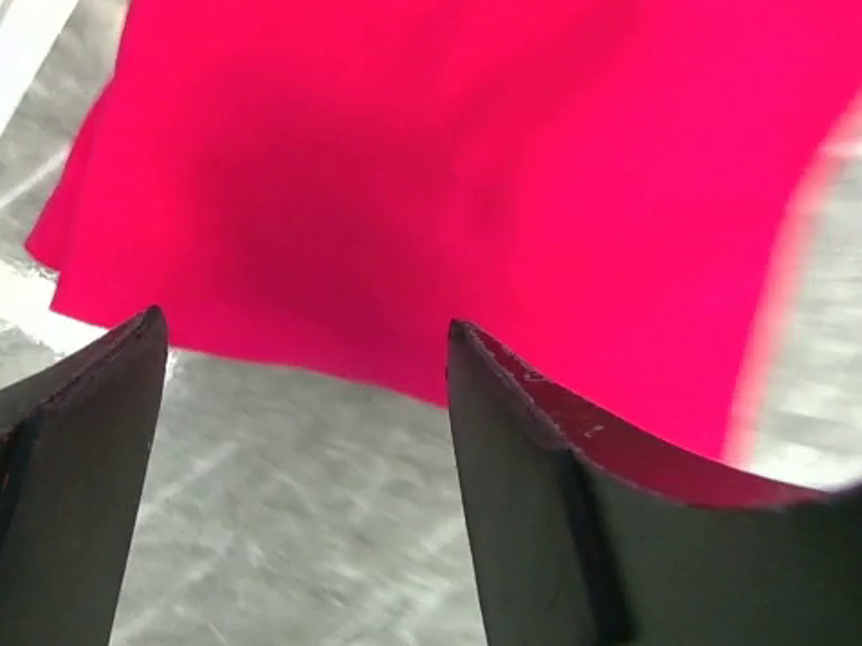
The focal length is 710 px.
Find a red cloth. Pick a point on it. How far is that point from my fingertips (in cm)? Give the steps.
Where the fingertips would meet: pixel (304, 332), depth ≈ 14.9 cm
Red cloth: pixel (437, 76), depth ≈ 26.6 cm
Forward = object depth - fingertip depth = 26.6 - 14.9 = 11.7 cm
Right of the fingertips ≈ 4.5 cm
Down from the fingertips ≈ -8.2 cm
Distance = √(forward² + right² + down²) = √(11.7² + 4.5² + (-8.2)²) = 15.0 cm
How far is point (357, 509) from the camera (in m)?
0.296
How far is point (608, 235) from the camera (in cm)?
28.3
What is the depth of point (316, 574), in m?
0.298
